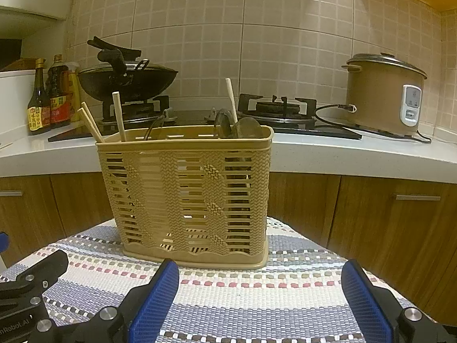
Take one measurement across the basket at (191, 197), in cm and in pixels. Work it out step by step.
Actual span: about 15.9 cm
Opposite edges: (183, 265), (184, 126)
Span in the image = sqrt((184 - 183)^2 + (265 - 126)^2) = 139 px
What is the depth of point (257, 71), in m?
0.846
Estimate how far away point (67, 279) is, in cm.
22.1
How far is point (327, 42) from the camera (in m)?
0.810
